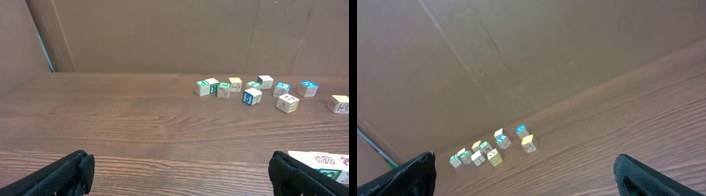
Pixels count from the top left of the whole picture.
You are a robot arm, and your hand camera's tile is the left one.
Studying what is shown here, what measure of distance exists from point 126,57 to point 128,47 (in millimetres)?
38

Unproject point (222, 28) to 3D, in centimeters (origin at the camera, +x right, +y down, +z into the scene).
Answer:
(14.2, -21.5, 53.7)

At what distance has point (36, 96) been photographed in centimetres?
49.9

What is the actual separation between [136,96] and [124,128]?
130 millimetres

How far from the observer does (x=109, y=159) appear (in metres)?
0.30

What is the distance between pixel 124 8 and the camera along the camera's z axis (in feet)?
1.79

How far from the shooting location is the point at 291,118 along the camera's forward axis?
38.7 centimetres

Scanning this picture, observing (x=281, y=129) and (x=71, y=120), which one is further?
(x=71, y=120)

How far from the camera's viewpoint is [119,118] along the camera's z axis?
0.40m

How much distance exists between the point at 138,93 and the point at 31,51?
434mm

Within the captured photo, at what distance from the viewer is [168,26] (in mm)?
555

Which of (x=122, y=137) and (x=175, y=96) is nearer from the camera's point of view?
(x=122, y=137)

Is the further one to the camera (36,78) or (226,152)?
(36,78)

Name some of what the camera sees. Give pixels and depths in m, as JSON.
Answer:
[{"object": "cardboard wall", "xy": [163, 33], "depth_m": 0.569}, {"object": "loose cubes", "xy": [255, 91], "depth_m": 0.427}]

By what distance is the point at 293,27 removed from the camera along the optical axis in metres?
0.51

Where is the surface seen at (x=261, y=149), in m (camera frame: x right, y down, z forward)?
(0.153, 0.090, 0.314)

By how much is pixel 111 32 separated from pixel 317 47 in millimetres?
653

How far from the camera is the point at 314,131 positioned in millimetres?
349
